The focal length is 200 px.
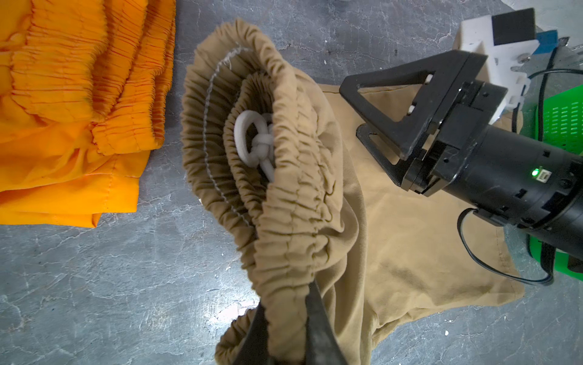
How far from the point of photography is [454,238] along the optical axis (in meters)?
0.309

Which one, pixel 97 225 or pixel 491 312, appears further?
pixel 491 312

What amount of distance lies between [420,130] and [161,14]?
0.220 metres

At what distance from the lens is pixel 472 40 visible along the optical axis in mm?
168

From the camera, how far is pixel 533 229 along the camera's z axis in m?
0.139

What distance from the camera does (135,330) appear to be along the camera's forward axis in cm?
17.6

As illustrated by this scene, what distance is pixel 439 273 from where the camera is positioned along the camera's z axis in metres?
0.302

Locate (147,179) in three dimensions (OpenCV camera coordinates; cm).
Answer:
(-12.9, 0.4, 18.2)

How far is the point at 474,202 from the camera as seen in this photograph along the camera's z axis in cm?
15.3

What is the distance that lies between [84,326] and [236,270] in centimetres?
12.1

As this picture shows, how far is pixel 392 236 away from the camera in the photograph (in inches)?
11.00

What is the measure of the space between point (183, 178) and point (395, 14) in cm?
34.6

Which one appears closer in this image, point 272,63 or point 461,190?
point 272,63

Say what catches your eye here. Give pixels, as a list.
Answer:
- white drawstring (252,142)

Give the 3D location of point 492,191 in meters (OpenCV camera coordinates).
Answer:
(0.138, 0.012, 0.141)

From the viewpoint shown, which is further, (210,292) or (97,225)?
(210,292)

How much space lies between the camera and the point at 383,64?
0.921ft
